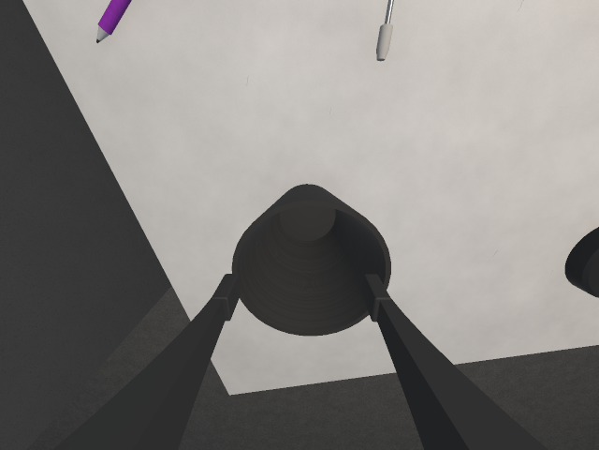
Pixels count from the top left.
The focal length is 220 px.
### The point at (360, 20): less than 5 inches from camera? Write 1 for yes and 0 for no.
0

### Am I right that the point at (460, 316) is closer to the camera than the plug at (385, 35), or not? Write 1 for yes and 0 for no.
0

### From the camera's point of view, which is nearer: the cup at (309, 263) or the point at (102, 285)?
Should be the cup at (309, 263).

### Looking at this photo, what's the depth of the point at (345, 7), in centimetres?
Looks like 17.1 centimetres.

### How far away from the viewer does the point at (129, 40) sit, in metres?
Roughly 0.181 metres from the viewpoint.

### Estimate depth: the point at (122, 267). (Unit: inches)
About 22.5 inches.

